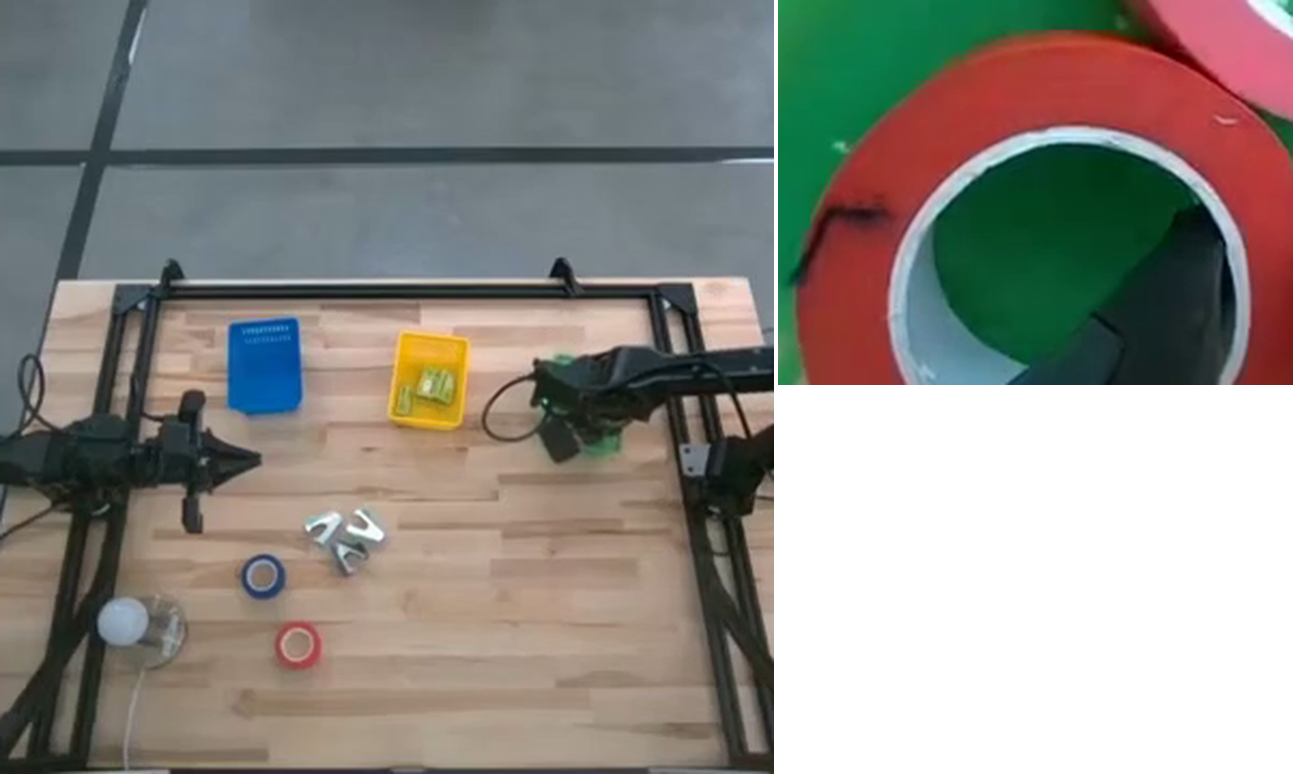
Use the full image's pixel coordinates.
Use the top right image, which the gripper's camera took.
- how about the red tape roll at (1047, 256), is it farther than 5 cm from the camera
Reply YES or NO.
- YES
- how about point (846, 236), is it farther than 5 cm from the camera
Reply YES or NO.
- YES
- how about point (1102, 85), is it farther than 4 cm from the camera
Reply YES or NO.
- YES
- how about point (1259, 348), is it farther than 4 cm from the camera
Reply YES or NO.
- YES
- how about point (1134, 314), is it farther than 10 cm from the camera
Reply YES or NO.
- NO
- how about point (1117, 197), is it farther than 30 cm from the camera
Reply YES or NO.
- NO
